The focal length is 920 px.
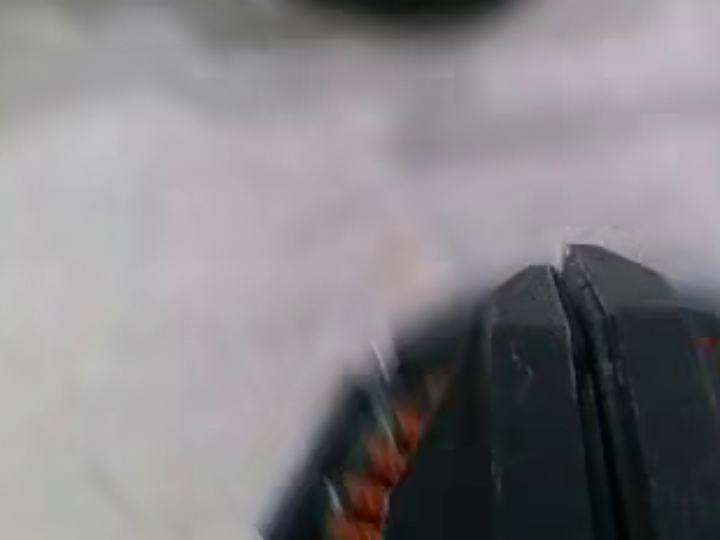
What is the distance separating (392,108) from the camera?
0.214 metres

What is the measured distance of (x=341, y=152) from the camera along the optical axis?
0.209 meters

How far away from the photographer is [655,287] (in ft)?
0.262

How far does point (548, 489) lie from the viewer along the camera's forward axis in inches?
2.43

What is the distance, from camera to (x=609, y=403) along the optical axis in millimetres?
67

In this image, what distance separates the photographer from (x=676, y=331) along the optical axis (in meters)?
0.072

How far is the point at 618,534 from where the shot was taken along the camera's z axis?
60 mm
